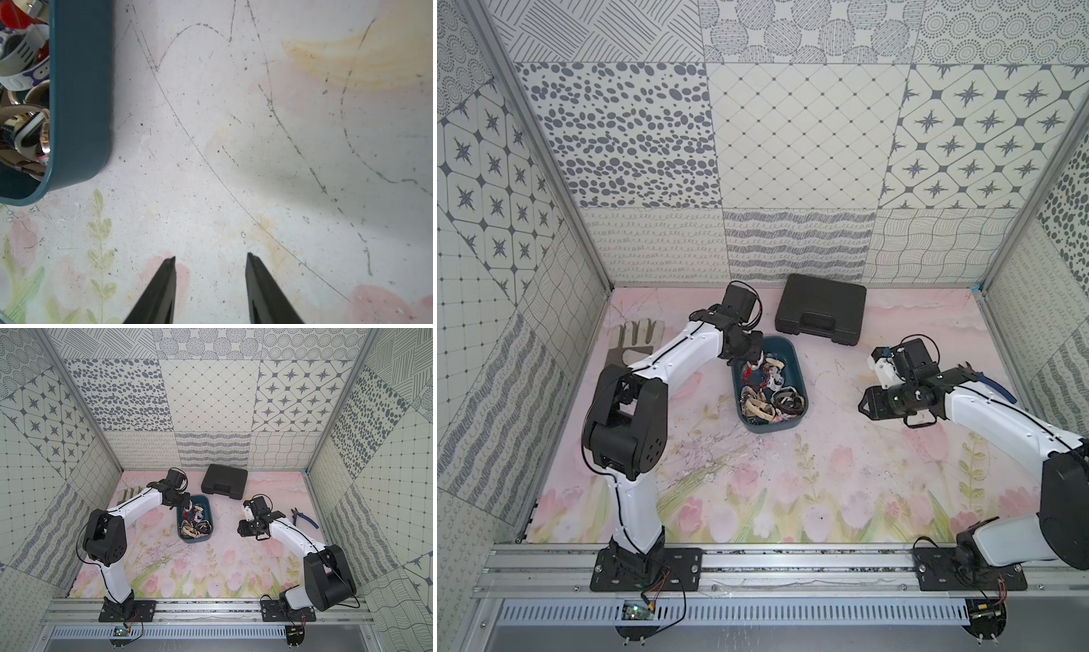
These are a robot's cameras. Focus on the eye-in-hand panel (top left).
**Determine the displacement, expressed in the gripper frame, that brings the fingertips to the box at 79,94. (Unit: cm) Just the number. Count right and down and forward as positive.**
-10.6, -6.2, 9.8

